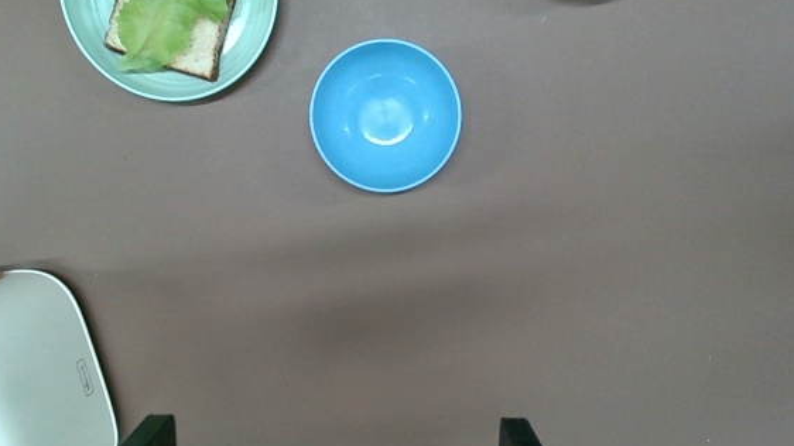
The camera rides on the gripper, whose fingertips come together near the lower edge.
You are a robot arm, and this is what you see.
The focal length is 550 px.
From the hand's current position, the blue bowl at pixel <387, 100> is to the right.
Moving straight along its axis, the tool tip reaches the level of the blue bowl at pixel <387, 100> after 0.371 m.
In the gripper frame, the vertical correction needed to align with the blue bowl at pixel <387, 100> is 0.147 m up.
